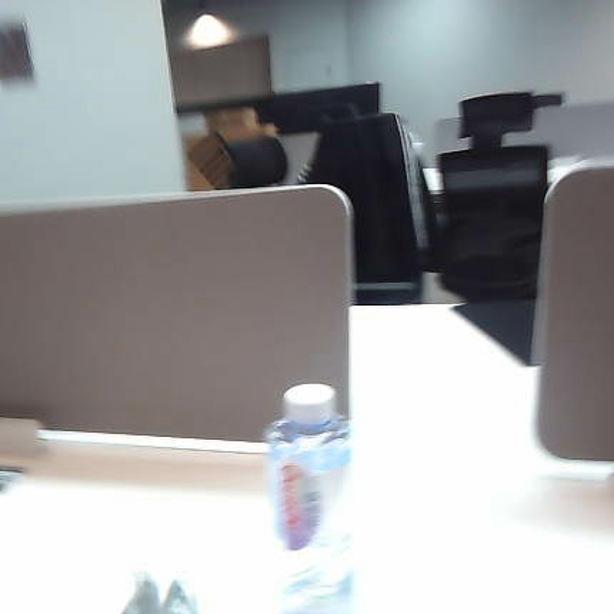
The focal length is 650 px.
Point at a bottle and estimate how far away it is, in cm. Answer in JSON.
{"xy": [310, 441], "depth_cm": 44.3}
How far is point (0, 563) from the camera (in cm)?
67.4
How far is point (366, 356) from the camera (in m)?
1.194
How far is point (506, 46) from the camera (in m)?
4.021
